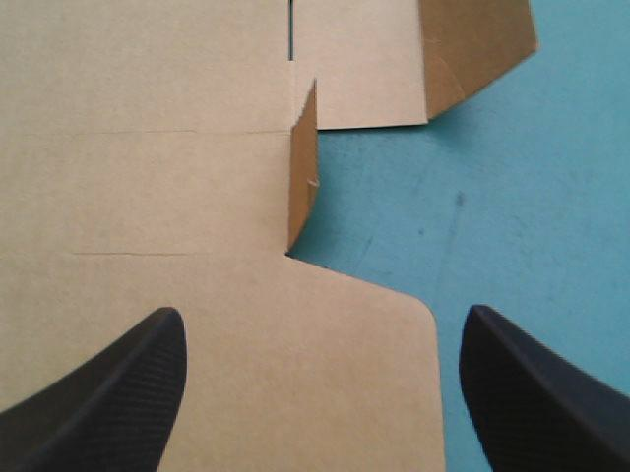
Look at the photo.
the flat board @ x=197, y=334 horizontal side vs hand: left
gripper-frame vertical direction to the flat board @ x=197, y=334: down
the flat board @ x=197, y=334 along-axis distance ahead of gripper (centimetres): 18.0
